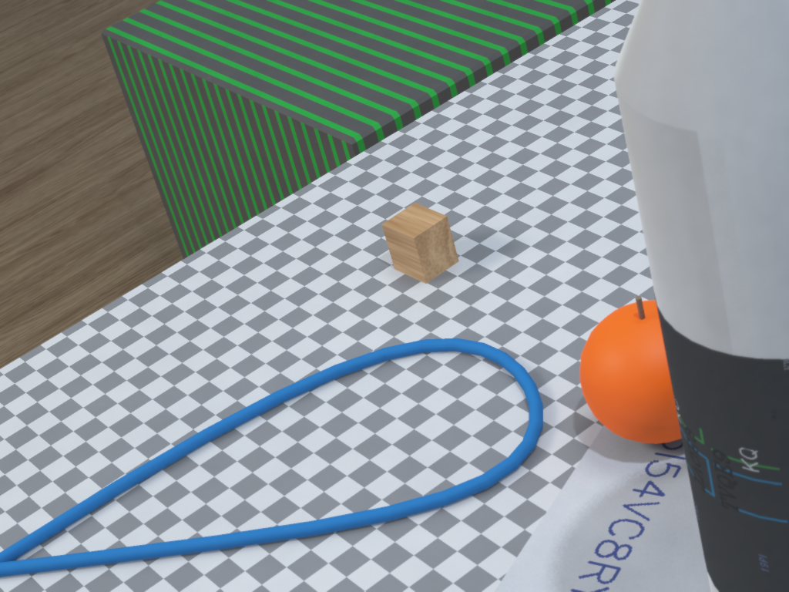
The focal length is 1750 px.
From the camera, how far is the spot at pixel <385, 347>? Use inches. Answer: around 32.9 in
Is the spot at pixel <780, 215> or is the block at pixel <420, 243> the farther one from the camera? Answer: the block at pixel <420, 243>
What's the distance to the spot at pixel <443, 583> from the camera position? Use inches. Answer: around 27.3 in
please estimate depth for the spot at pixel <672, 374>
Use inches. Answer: around 21.9 in
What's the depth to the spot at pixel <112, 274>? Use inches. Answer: around 95.6 in
